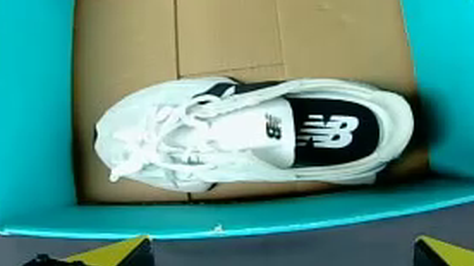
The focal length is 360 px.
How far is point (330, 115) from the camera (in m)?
0.317
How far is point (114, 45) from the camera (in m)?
0.381
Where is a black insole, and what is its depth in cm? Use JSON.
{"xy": [337, 131], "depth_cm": 31.8}
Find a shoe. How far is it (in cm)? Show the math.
Pixel: (188, 134)
Edge pixels: (254, 84), (254, 181)
Size in pixels = 181 − 84 = 97 px
Real size ≈ 7.7 cm
Depth = focal length × real size / size in pixels = 360 × 7.7 / 97 = 28.6 cm
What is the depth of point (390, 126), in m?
0.280
